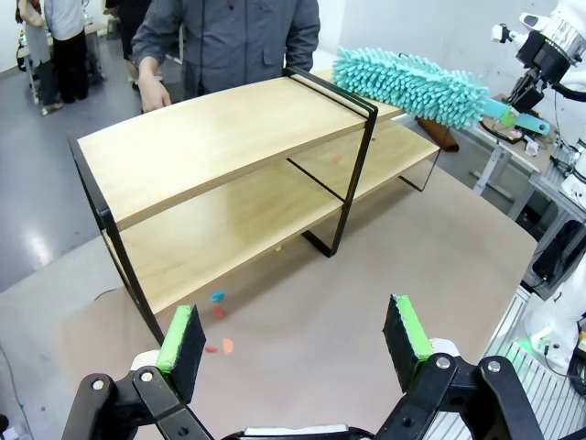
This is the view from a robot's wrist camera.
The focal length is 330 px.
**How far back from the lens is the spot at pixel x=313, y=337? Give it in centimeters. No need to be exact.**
60

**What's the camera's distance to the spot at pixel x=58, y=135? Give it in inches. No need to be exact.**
98

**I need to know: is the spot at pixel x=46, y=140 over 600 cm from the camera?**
no

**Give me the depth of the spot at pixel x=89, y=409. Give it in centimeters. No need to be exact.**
7

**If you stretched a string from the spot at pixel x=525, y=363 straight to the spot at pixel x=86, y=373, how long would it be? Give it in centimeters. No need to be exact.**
106

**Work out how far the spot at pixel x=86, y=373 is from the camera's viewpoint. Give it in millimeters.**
478

